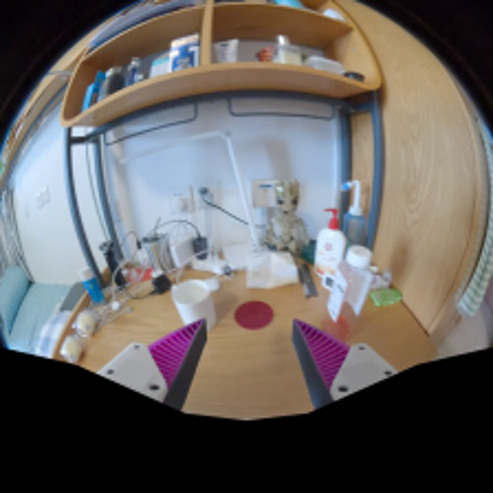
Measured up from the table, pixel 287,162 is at eleven inches.
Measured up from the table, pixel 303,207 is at five inches.
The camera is thirteen inches above the table.
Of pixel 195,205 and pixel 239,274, pixel 239,274 is lower.
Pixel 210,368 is zero inches above the table.
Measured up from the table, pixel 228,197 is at seven inches.
